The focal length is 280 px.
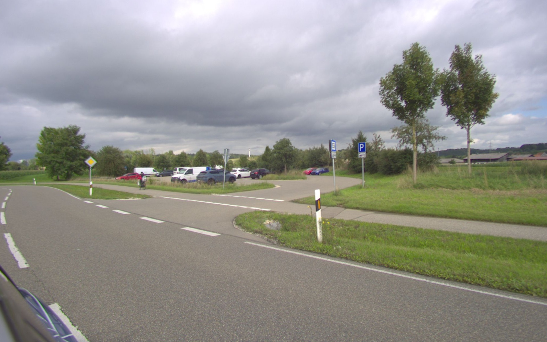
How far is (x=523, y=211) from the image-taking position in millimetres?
9202

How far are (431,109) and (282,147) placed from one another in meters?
25.7

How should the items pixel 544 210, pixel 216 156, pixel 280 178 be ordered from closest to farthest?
pixel 544 210
pixel 280 178
pixel 216 156

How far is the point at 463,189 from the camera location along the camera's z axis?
1291 centimetres

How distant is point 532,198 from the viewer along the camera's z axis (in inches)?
406

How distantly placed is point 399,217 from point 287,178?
27326mm

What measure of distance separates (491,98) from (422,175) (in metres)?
6.11

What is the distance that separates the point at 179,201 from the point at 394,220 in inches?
462

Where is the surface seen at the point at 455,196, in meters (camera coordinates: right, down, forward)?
(7.73, 1.07, 11.78)

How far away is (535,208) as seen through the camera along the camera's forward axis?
366 inches

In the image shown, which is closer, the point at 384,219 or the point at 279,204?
the point at 384,219

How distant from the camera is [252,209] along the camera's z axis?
12.2m

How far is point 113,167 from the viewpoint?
2817 inches

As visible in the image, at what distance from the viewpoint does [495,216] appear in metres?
8.92

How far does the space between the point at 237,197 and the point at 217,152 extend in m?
39.7

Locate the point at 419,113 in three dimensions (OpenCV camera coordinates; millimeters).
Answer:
(7278, -2647, 13769)

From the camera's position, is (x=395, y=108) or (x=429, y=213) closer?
(x=429, y=213)

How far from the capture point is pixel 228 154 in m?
21.9

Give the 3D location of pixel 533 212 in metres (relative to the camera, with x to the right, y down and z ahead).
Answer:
(8.40, 1.31, 9.03)

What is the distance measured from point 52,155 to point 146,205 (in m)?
55.5

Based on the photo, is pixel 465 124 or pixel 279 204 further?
pixel 465 124

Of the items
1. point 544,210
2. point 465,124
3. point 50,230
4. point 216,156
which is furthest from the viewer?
point 216,156

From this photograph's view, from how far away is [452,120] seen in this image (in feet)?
57.6
